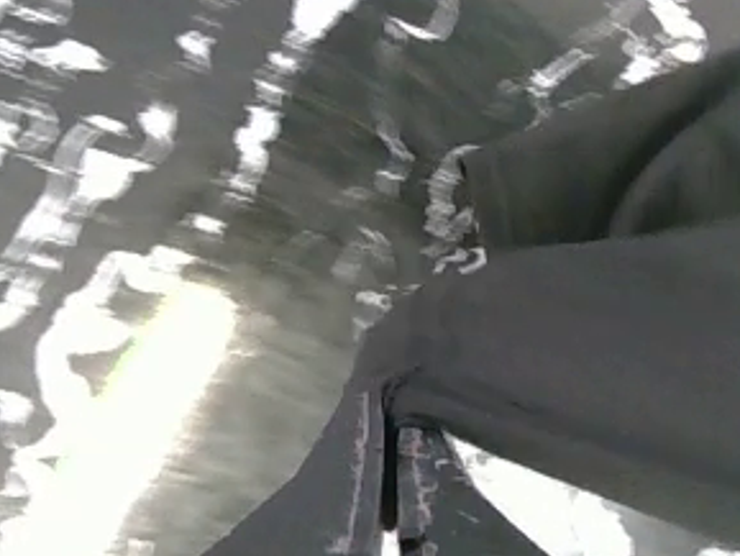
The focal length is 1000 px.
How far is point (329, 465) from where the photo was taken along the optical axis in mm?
118

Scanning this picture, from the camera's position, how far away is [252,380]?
0.394 meters

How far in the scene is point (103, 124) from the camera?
399mm

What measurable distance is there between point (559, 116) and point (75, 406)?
223 mm

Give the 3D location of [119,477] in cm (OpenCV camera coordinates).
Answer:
(-9.7, 7.8, 39.0)

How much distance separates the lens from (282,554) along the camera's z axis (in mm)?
90

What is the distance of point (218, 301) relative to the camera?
0.396 m

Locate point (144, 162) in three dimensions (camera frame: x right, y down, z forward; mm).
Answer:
(-88, -45, 398)

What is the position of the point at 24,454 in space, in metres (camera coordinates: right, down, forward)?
(-0.134, 0.069, 0.390)

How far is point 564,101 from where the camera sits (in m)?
0.404

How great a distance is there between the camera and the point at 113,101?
0.399 metres

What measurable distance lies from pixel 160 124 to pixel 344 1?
0.291ft

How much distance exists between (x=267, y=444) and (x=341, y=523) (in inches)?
11.87

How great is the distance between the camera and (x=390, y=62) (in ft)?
1.326

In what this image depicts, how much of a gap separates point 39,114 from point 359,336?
0.503 feet

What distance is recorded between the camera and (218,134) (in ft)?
1.312

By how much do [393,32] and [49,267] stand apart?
6.49 inches

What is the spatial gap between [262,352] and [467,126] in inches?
4.79
